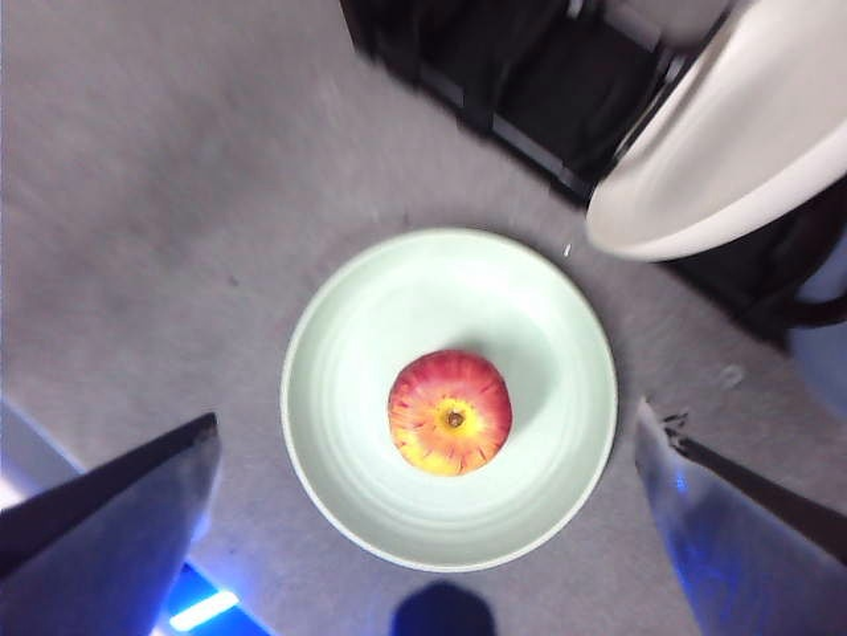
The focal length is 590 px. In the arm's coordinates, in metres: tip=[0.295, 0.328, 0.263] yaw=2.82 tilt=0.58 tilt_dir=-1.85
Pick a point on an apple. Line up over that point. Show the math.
Apple: at (447, 398)
Going straight down, the gripper lands at: (441, 436)
Gap right in the picture ~ 0.003 m
Gap up in the picture ~ 0.019 m
Picture right, in the arm's axes = (cos(yaw), sin(yaw)) = (cos(2.82), sin(2.82)) = (-0.949, 0.316)
Picture up, in the arm's axes = (-sin(yaw), cos(yaw)) = (-0.316, -0.949)
Move = gap right * picture right + gap up * picture up = 0.003 * (-0.949, 0.316) + 0.019 * (-0.316, -0.949) = (-0.009, -0.017) m
Target = tip + move = (0.295, 0.328) + (-0.009, -0.017) = (0.286, 0.311) m
Length of the move = sqrt((-0.009)**2 + (-0.017)**2) = 0.019 m
Lined up already (within 0.02 m)? 0.019 < 0.02, so yes
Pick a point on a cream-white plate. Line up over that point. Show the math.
Cream-white plate: at (430, 290)
Going straight down, the gripper lands at: (441, 436)
Gap right in the picture ~ -0.009 m
Gap up in the picture ~ 0.092 m
Picture right, in the arm's axes = (cos(yaw), sin(yaw)) = (cos(2.82), sin(2.82)) = (-0.949, 0.316)
Picture up, in the arm's axes = (-sin(yaw), cos(yaw)) = (-0.316, -0.949)
Move = gap right * picture right + gap up * picture up = -0.009 * (-0.949, 0.316) + 0.092 * (-0.316, -0.949) = (-0.021, -0.090) m
Target = tip + move = (0.295, 0.328) + (-0.021, -0.090) = (0.274, 0.238) m
Length of the move = sqrt((-0.021)**2 + (-0.090)**2) = 0.092 m
Lined up already (within 0.02 m)? 0.092 >= 0.02, so no
